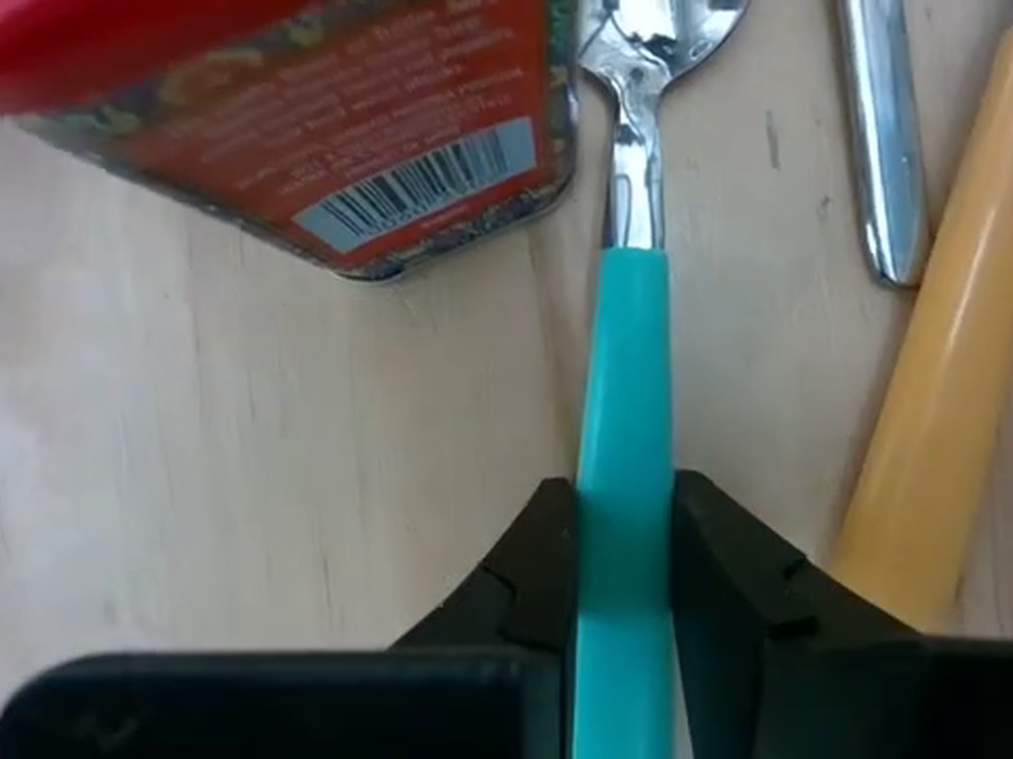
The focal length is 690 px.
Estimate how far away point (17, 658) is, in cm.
11.1
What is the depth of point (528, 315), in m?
0.110
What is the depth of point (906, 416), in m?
0.103
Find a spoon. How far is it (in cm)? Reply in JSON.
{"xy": [651, 39], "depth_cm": 10.9}
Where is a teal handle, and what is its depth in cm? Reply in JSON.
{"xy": [621, 654], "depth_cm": 9.1}
